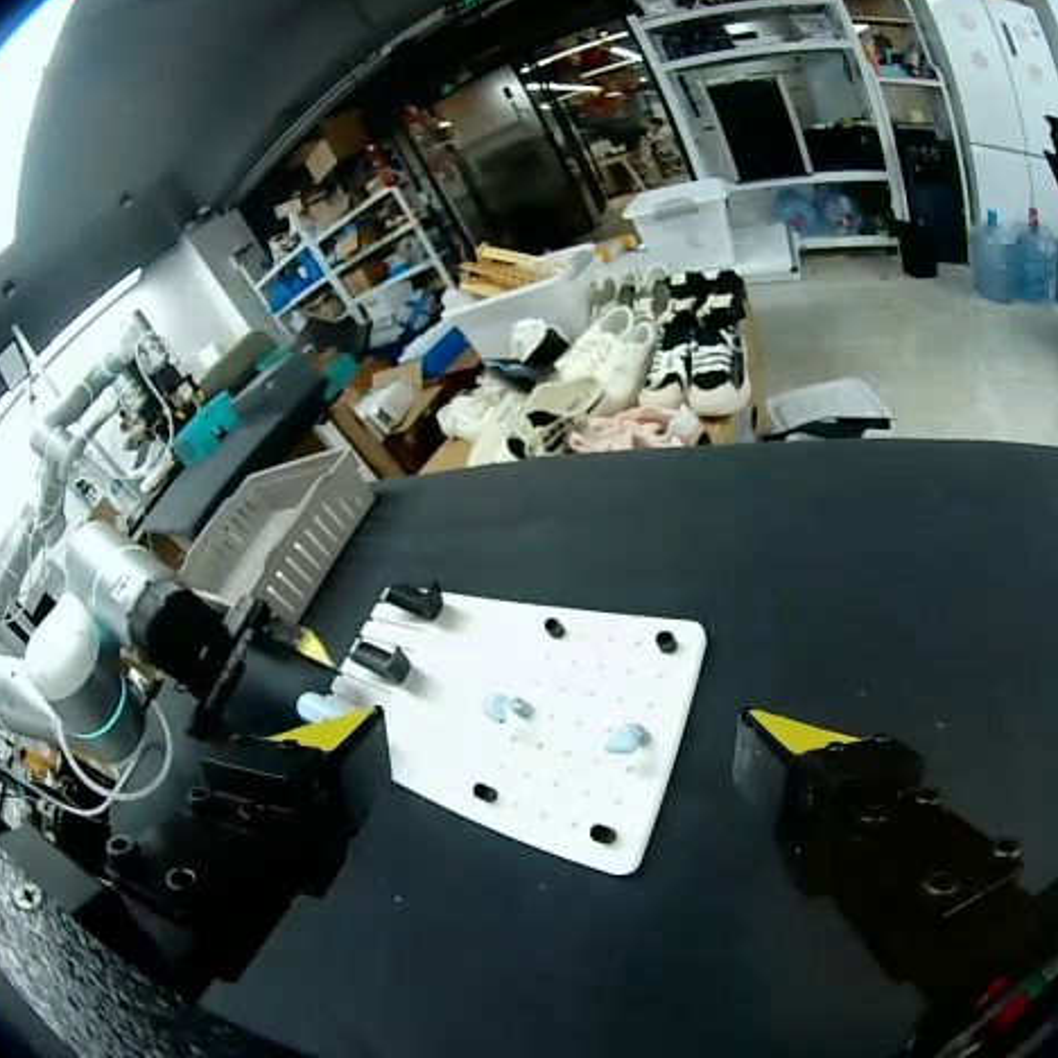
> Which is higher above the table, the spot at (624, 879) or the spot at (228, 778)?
the spot at (228, 778)
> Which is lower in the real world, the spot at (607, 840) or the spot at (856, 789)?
the spot at (607, 840)
